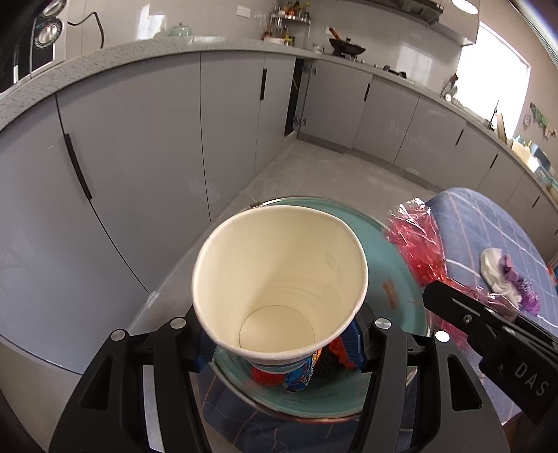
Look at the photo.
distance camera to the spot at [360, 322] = 7.7 cm
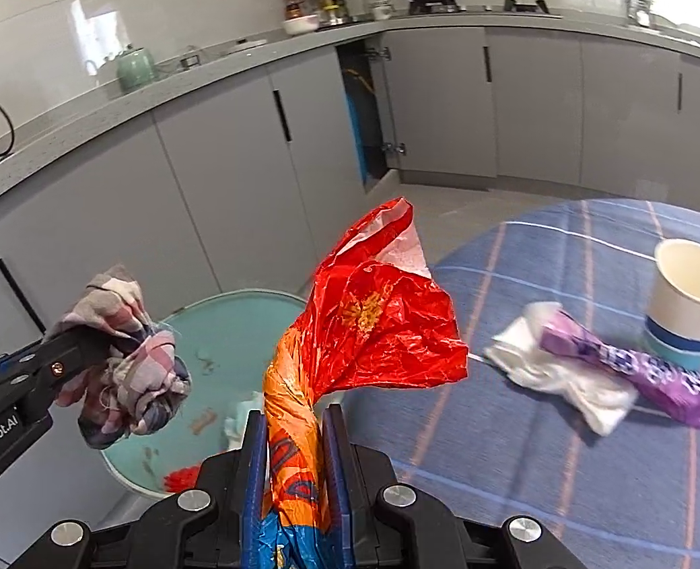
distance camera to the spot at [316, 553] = 7.7 cm
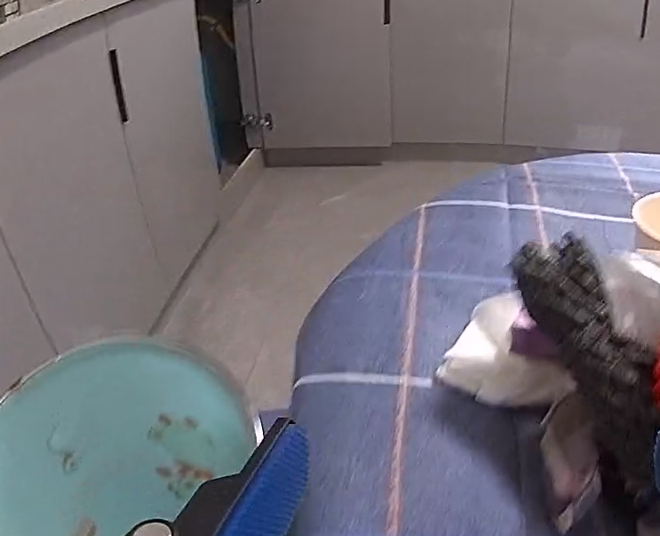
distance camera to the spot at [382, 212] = 165.9 cm
